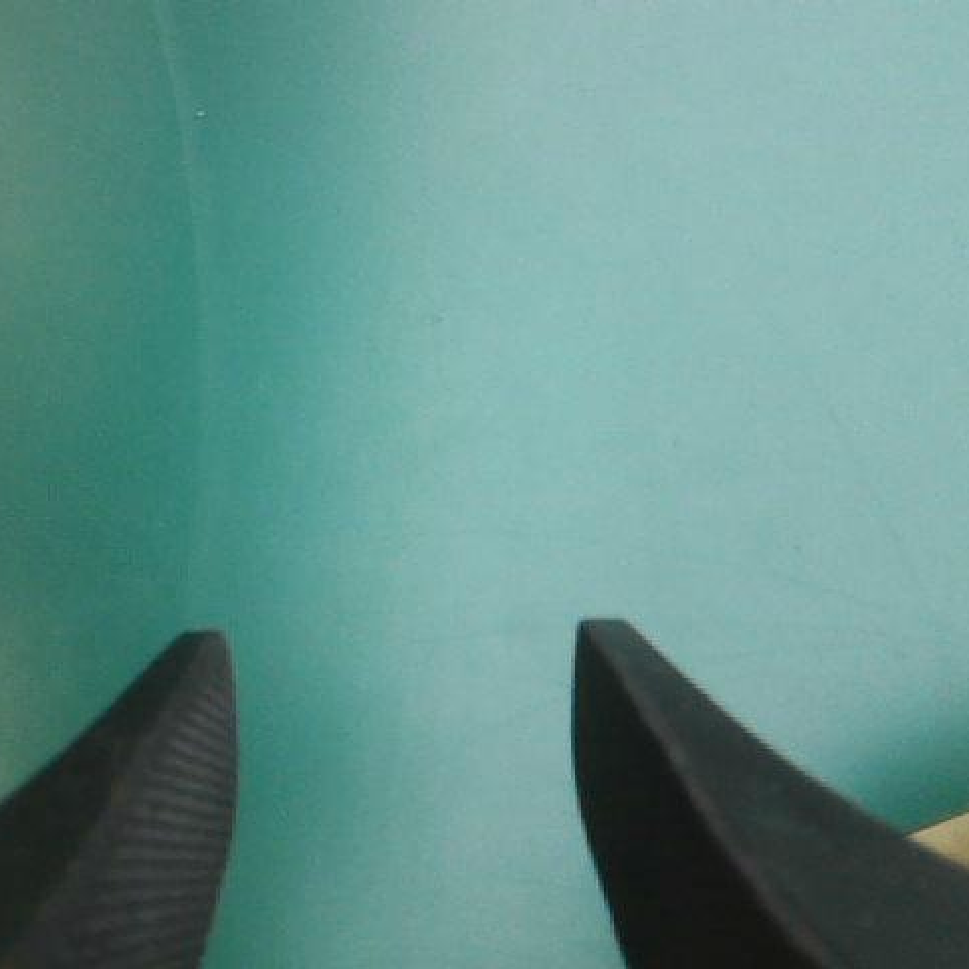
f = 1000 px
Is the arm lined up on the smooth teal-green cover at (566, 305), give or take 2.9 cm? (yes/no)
No
